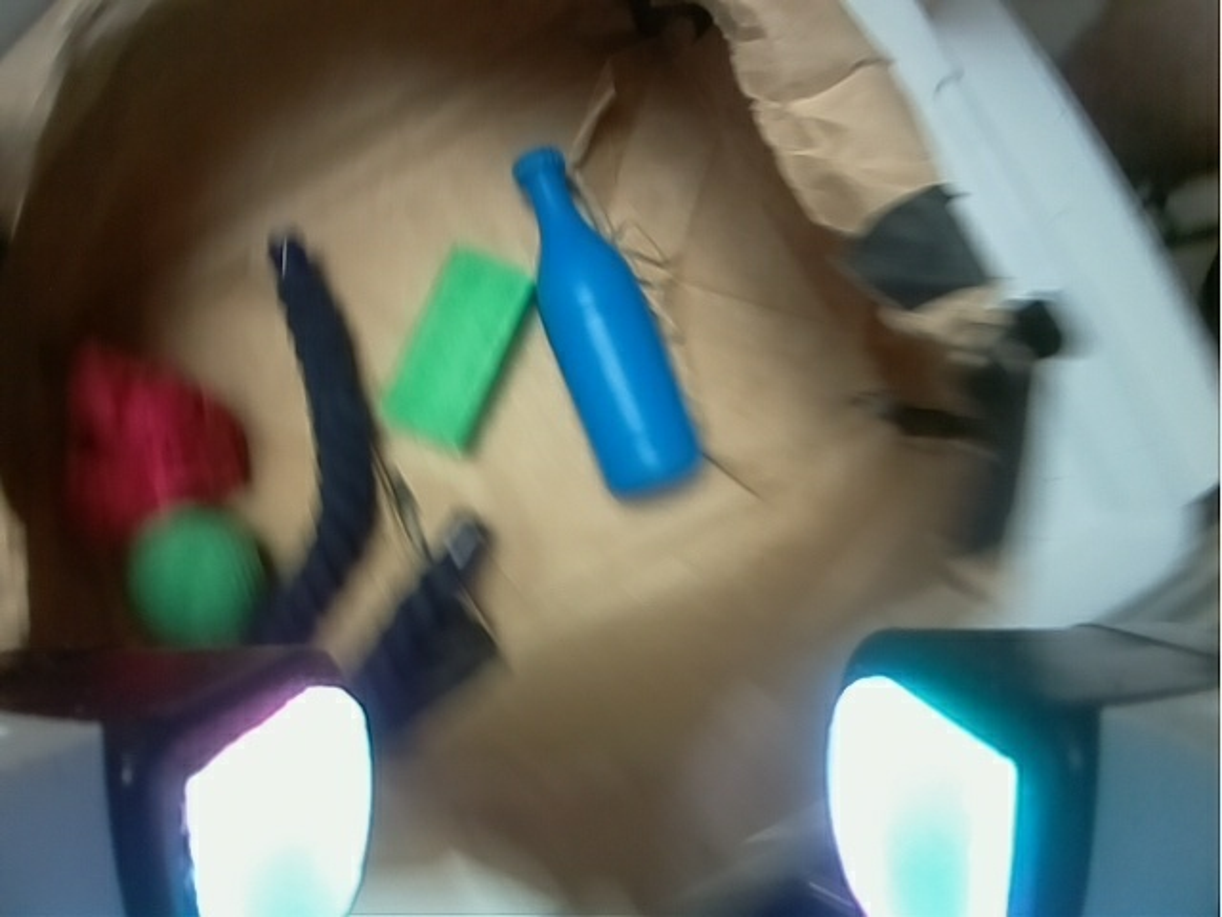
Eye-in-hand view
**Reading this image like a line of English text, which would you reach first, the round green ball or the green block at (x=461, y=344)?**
The round green ball.

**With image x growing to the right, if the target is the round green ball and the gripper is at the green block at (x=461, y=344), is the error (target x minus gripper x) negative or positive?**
Negative.

